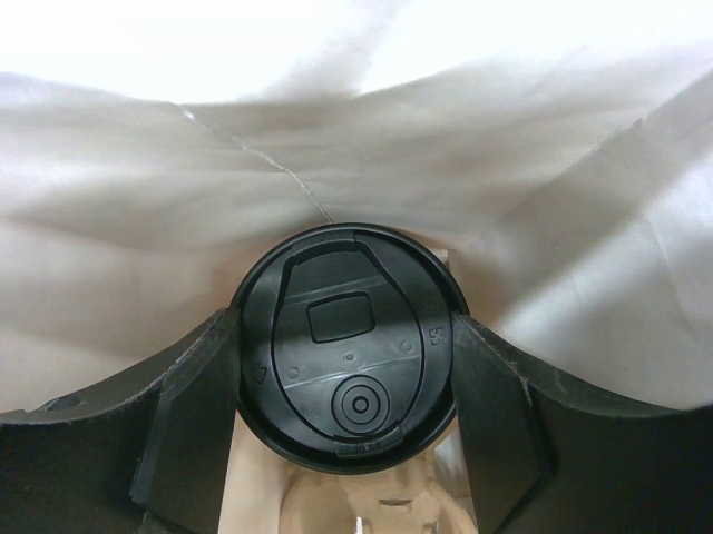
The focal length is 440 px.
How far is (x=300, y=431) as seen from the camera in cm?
13.9

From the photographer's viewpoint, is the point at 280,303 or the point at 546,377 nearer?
the point at 546,377

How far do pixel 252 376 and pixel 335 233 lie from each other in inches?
2.12

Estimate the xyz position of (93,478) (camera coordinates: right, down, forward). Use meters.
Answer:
(-0.036, 0.029, 0.059)

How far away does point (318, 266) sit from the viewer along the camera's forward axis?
0.481ft

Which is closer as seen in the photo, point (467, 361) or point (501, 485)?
point (501, 485)

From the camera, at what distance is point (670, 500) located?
4.9cm

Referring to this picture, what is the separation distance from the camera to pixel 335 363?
140mm

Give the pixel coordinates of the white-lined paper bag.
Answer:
[468, 145]

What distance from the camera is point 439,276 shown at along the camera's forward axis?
5.75 inches

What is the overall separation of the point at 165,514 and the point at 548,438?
2.76 inches

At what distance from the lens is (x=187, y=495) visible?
91mm

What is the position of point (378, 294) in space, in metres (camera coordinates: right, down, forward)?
(0.007, 0.008, 0.145)

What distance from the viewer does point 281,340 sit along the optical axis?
0.14 meters

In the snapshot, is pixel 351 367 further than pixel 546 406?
Yes

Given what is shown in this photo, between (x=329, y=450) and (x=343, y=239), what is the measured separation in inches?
2.67

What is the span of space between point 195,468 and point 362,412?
0.187 feet

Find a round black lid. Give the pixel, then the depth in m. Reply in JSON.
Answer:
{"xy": [348, 345], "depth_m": 0.141}

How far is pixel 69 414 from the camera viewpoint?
6.3 centimetres
